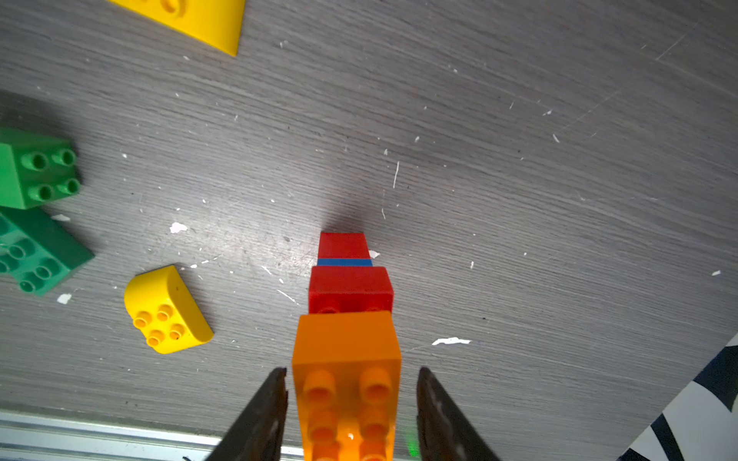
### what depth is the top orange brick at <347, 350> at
roughly 7.3 centimetres

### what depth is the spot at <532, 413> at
roughly 25.8 centimetres

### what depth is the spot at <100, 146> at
roughly 15.4 centimetres

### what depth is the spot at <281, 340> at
roughly 21.1 centimetres

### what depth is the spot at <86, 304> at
roughly 19.1 centimetres

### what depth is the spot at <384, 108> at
roughly 15.5 centimetres

